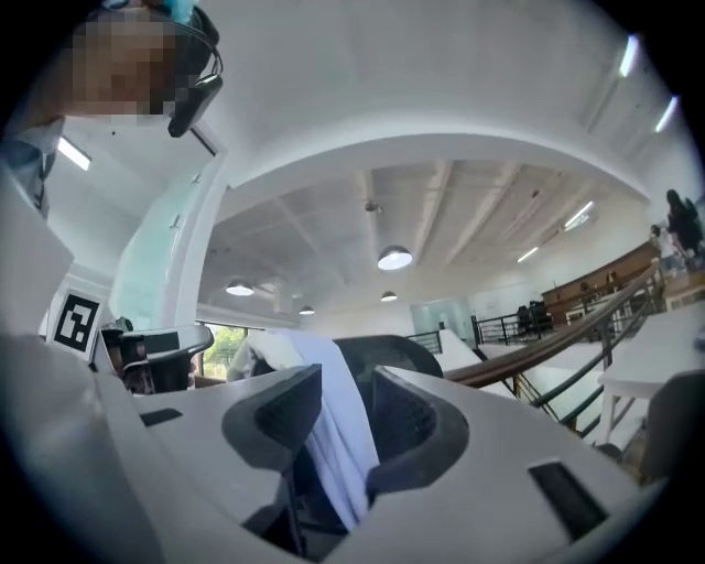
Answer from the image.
Between point (x=376, y=231) and point (x=422, y=175), the one lying at greater depth is point (x=376, y=231).
Point (x=353, y=184) has a depth from the camera of 265 centimeters.
Looking through the camera, point (x=452, y=257) is about 551 centimeters away.
Point (x=333, y=160) sits 84 centimeters from the camera.
The distance separating point (x=422, y=175) and point (x=333, y=160) is roughly 268 centimeters.
The range from the camera to point (x=418, y=318) is 620 centimeters.
